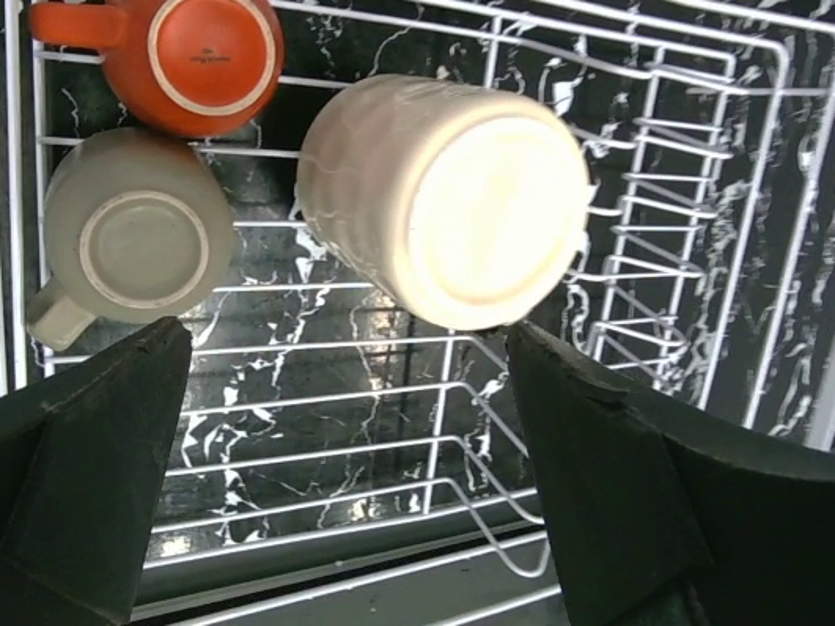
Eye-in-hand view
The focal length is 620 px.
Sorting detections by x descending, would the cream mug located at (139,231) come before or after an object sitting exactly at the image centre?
After.
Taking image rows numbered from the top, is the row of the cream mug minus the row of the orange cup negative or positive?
Positive.
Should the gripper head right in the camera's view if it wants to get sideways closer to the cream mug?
No.
